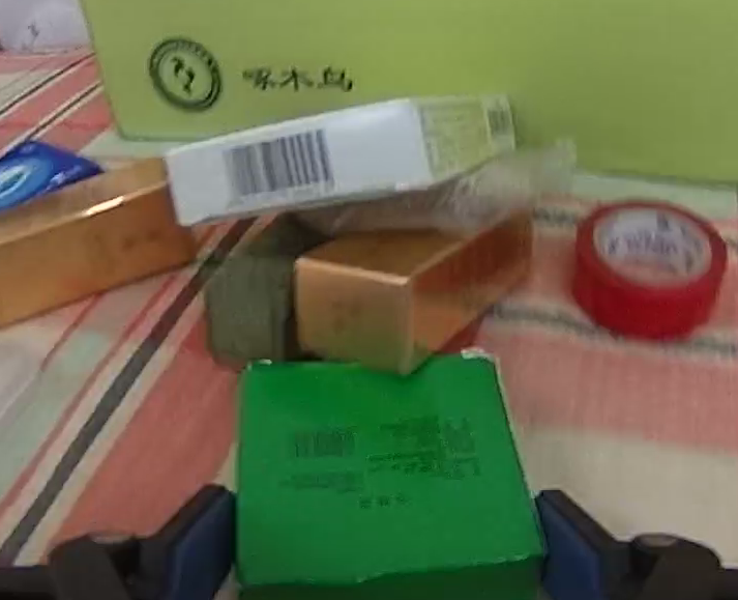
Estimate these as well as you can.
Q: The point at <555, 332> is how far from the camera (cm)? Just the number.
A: 21.6
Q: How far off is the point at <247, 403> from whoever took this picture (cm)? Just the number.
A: 15.5
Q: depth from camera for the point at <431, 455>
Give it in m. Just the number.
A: 0.140
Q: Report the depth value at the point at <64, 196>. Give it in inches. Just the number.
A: 9.5
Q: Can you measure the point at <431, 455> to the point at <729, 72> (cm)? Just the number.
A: 17.7
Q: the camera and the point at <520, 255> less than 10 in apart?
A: yes
